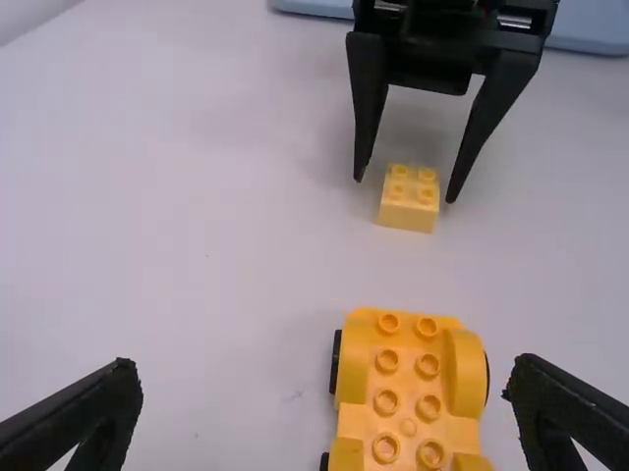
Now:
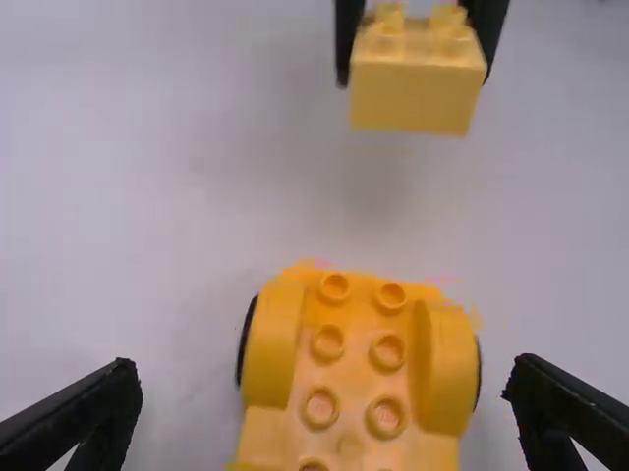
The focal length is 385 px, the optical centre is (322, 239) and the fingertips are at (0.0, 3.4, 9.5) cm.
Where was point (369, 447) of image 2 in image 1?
[420, 426]
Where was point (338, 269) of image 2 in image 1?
[390, 310]
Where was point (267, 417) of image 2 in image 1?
[353, 409]
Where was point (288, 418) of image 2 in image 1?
[366, 409]
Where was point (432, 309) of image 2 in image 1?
[455, 335]
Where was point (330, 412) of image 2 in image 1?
[393, 405]
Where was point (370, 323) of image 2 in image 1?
[414, 346]
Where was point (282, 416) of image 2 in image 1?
[362, 408]
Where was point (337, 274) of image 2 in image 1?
[390, 313]
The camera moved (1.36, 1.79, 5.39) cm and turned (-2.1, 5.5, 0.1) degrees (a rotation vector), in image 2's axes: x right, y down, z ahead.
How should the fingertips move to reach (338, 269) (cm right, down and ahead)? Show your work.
Same point in image 1: (390, 310)
Lens distortion: small
Corrected for the turn = (390, 310) rotated by (2.1, -5.5, -0.1) degrees = (352, 295)
Shift in y = 295 − 269 = 26 px
Pixels from centre = 295 − 239 = 56 px
Depth = (focal length × move down − pixels from centre × move ahead) / shift = (385 × 1.79 − 56 × 5.39) / 26 = (689.15 − 301.84) / 26 = 387.31 / 26 = 14.9 cm
Right of the camera = (x − centre x) × depth / focal length = (338 − 322) × 14.9 / 385 = 0.6 cm
Down from the camera = (y − centre y) × depth / focal length = (269 − 239) × 14.9 / 385 = 1.2 cm
From the fingertips = (right, down, depth) − fingertips = (0.6, 1.2, 14.9) − (0.0, 3.4, 9.5) = (0.6, -2.2, 5.4) cm
Would closing now pinch that exact spot? no
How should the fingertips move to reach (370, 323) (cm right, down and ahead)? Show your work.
Same point in image 1: (414, 346)
Lens distortion: small
Corrected for the turn = (414, 346) rotated by (2.1, -5.5, -0.1) degrees = (375, 329)
Shift in y = 329 − 323 = 6 px, too small to triangulate
Depth ≈ 10.7 cm
Right of the camera = (x − centre x) × depth / focal length = (370 − 322) × 10.7 / 385 = 1.3 cm
Down from the camera = (y − centre y) × depth / focal length = (323 − 239) × 10.7 / 385 = 2.3 cm
From the fingertips = (right, down, depth) − fingertips = (1.3, 2.3, 10.7) − (0.0, 3.4, 9.5) = (1.3, -1.1, 1.2) cm
Would closing now pinch that exact spot? no
